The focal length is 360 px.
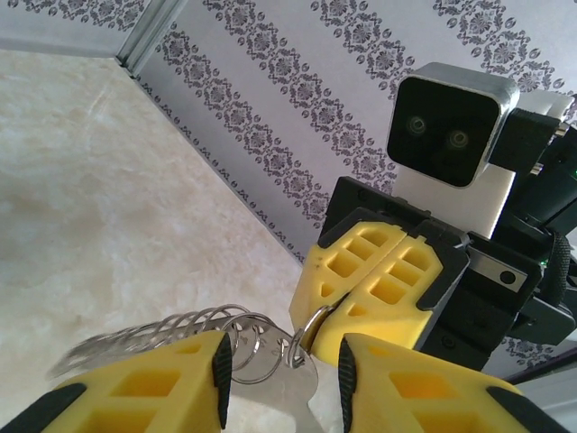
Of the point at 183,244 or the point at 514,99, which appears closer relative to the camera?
the point at 514,99

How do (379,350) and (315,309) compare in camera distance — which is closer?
(379,350)

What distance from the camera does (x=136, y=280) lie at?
39.1cm

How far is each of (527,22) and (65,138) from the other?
2.213 ft

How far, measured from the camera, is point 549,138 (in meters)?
0.132

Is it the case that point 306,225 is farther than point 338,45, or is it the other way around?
point 306,225

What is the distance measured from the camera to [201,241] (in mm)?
510

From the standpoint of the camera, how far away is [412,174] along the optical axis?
0.586 ft

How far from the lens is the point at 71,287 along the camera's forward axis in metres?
0.334

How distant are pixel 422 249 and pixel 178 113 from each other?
2.280ft

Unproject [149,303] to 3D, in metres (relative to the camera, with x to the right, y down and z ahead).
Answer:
(-0.145, 0.091, 0.385)

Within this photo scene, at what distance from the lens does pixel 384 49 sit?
0.592m

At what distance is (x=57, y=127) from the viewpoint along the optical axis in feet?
1.451

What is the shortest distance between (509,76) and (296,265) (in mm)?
468

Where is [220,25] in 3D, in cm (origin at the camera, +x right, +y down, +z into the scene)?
(-11.5, -36.0, 65.5)

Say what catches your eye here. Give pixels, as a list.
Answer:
- keyring [257,347]

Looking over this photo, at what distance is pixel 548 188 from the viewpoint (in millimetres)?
195

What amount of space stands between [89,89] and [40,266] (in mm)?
328
